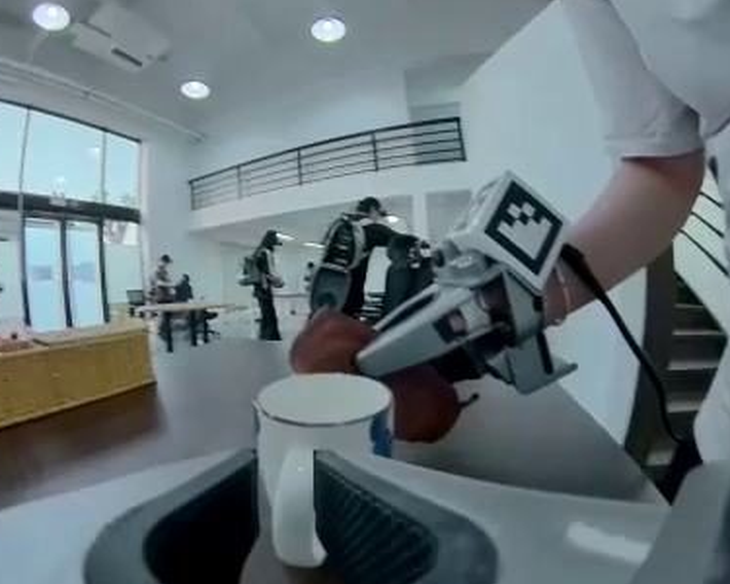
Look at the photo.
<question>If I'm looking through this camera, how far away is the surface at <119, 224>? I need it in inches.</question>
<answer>168.6</answer>
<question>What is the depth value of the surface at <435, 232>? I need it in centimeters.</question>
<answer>467.7</answer>
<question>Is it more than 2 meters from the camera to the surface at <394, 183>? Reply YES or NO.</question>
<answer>YES.</answer>
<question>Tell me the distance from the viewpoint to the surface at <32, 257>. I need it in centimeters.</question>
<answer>273.4</answer>
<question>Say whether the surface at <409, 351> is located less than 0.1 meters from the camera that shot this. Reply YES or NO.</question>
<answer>NO.</answer>
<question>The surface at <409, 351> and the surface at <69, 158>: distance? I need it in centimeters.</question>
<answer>630.2</answer>
